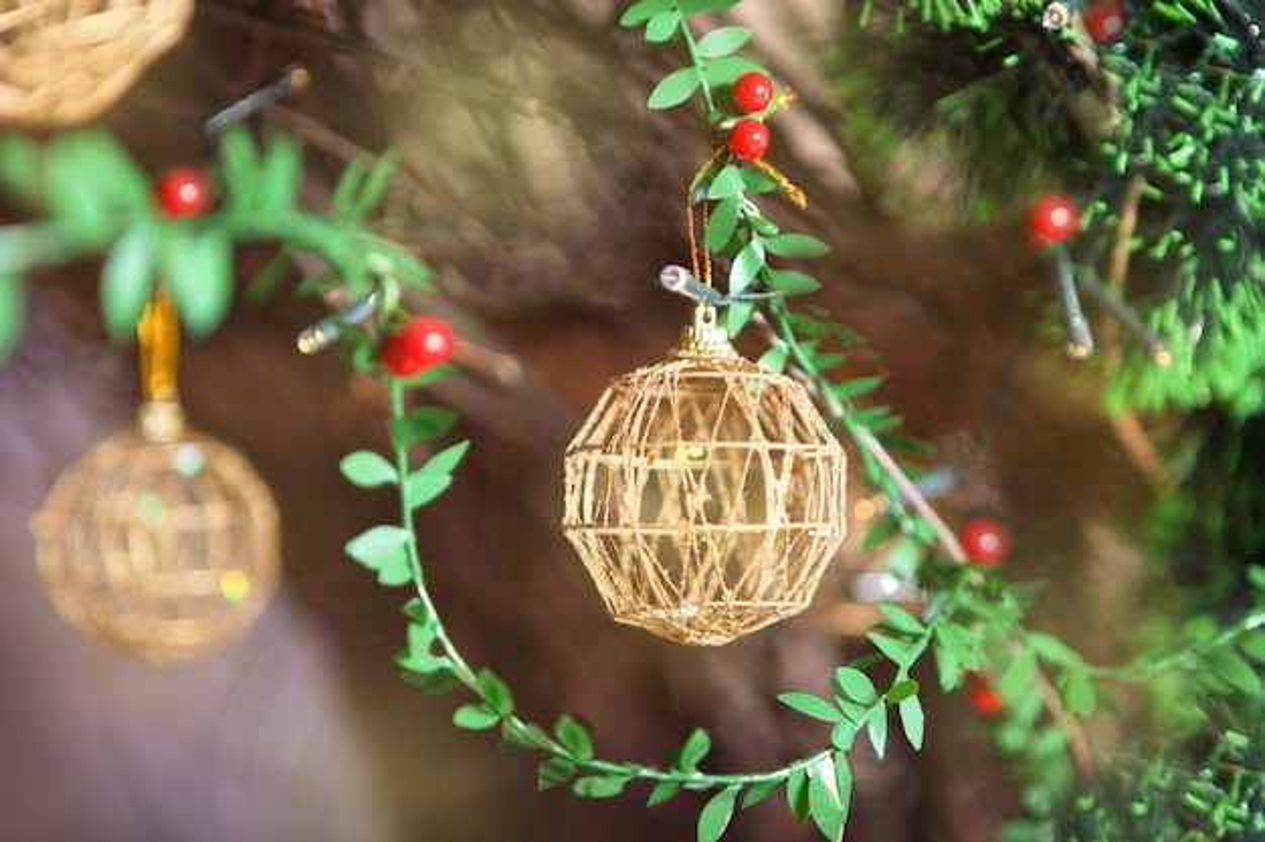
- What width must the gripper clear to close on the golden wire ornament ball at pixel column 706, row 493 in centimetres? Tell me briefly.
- Best guess: 5.8 cm.
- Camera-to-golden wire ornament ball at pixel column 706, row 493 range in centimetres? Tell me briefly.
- About 44.6 cm from the camera.
